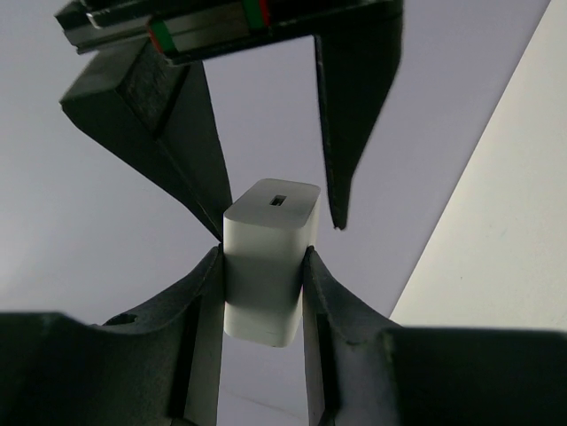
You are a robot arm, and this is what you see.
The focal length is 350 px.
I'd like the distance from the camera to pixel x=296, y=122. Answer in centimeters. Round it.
57 centimeters
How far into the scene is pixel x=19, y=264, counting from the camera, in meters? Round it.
0.72 meters
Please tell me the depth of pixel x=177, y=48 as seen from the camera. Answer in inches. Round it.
3 inches
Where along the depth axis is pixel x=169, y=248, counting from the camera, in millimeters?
673 millimeters
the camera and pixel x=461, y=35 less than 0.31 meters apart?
no
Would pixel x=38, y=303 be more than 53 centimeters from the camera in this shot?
yes
